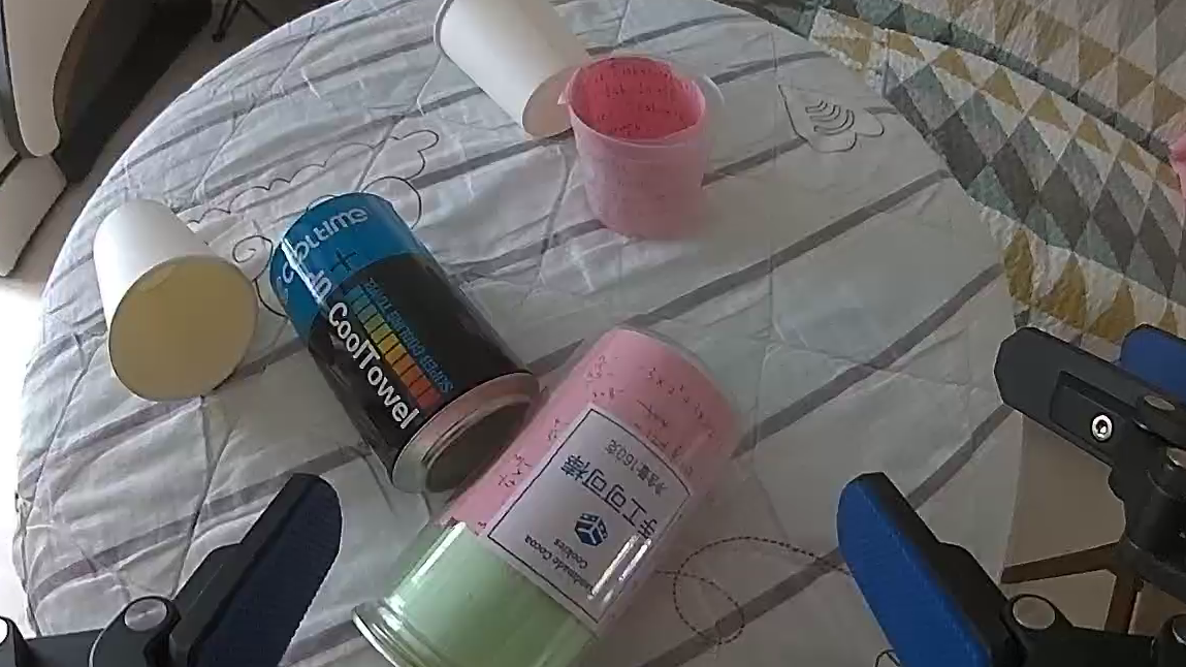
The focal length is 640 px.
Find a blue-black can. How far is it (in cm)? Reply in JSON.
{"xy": [423, 377], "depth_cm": 19.9}
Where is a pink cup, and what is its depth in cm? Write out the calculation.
Pixel: (636, 116)
Edge pixels: (635, 57), (642, 237)
Apparent span = sqrt((642 - 635)^2 + (237 - 57)^2) = 180 px
Physical span: about 8.7 cm
Distance = focal length * physical span / apparent span = 640 * 8.7 / 180 = 30.9 cm
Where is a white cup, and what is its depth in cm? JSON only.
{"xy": [177, 307], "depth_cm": 22.2}
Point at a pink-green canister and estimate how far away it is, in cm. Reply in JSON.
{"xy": [498, 601], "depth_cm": 15.9}
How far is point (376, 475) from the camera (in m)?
0.238
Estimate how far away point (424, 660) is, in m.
0.149
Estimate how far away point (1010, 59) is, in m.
0.983
